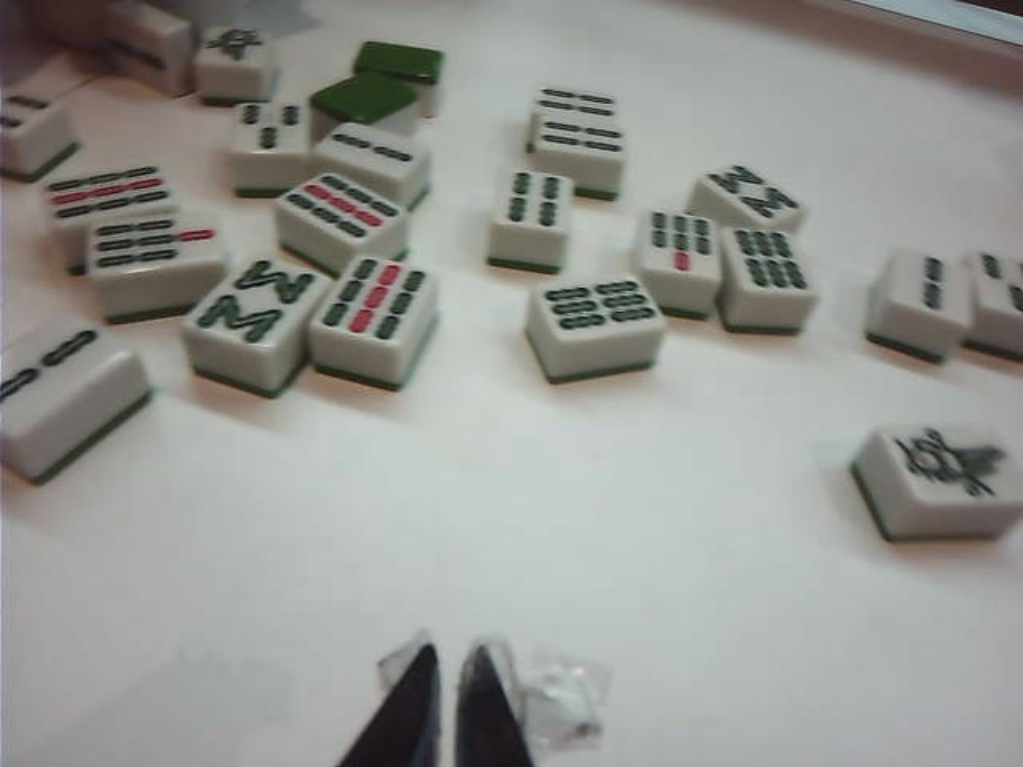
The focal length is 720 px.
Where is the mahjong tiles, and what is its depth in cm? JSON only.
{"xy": [595, 326], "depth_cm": 25.5}
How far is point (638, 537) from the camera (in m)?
0.223
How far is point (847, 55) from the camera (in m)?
0.516
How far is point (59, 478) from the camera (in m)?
0.214
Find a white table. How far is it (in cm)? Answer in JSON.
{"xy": [641, 528], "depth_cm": 22.5}
